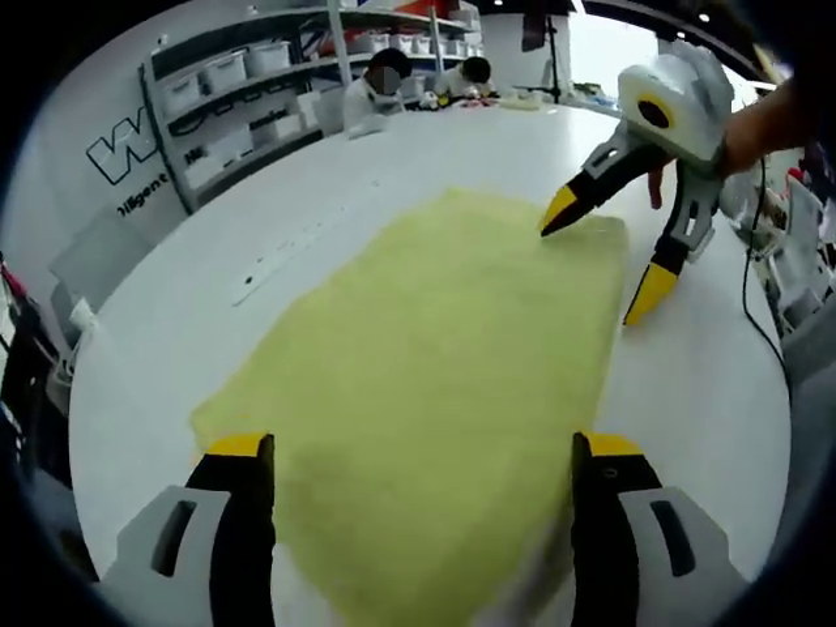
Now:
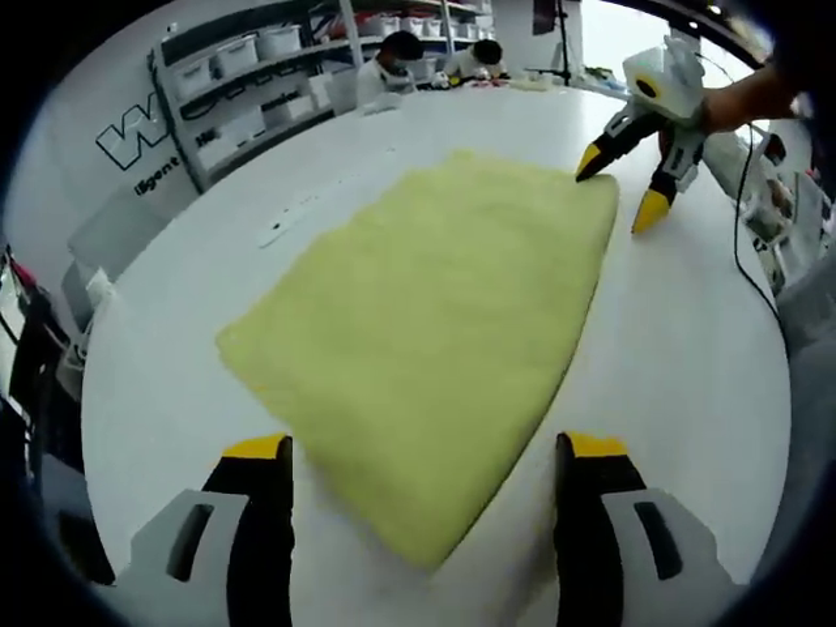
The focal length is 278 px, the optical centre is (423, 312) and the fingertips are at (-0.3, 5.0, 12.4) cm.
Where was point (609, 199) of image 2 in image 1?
[615, 248]
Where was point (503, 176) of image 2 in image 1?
[496, 222]
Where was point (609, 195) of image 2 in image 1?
[615, 242]
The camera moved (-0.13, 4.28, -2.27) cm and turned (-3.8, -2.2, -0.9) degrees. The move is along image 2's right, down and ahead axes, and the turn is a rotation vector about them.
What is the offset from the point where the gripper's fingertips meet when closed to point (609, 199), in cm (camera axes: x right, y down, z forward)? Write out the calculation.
Same point in image 1: (615, 248)
Lens distortion: too large to triangulate
Depth ≈ 21.0 cm
Right of the camera ≈ 18.2 cm
Down from the camera ≈ -11.1 cm
From the fingertips = (right, down, depth) - fingertips = (18.2, -11.1, 21.0) - (-0.3, 5.0, 12.4) = (18.5, -16.1, 8.6) cm
If I closed now, would that point be between the fingertips? no
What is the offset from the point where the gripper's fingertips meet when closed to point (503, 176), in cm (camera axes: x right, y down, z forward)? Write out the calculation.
Same point in image 1: (496, 222)
Lens distortion: too large to triangulate
Depth ≈ 26.7 cm
Right of the camera ≈ 8.7 cm
Down from the camera ≈ -14.7 cm
From the fingertips = (right, down, depth) - fingertips = (8.7, -14.7, 26.7) - (-0.3, 5.0, 12.4) = (9.0, -19.7, 14.3) cm
If I closed now, would that point be between the fingertips? no
